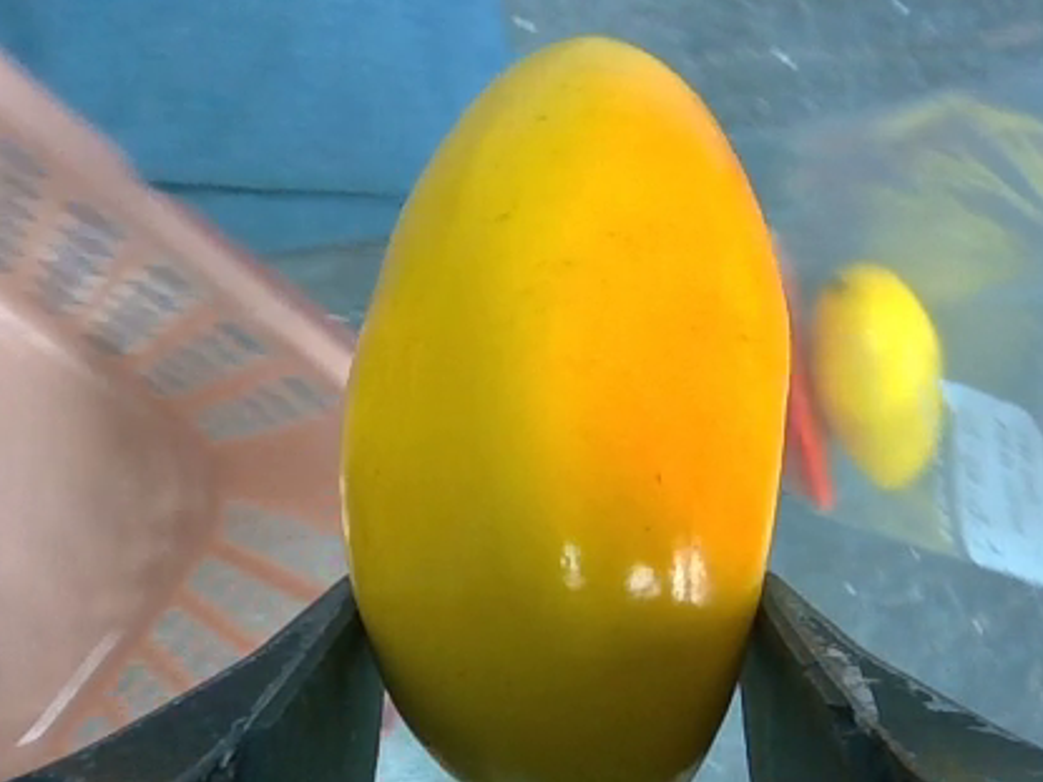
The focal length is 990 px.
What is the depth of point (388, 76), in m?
0.415
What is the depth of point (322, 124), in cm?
39.8
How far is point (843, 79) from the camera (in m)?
0.569
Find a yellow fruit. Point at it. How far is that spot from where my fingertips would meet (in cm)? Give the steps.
Where the fingertips would meet: at (560, 580), depth ≈ 14.9 cm
Yellow fruit: at (875, 343), depth ≈ 45.4 cm
Forward = object depth - fingertip depth = 45.4 - 14.9 = 30.5 cm
Right of the fingertips ≈ 14.1 cm
Down from the fingertips ≈ -7.0 cm
Distance = √(forward² + right² + down²) = √(30.5² + 14.1² + (-7.0)²) = 34.3 cm
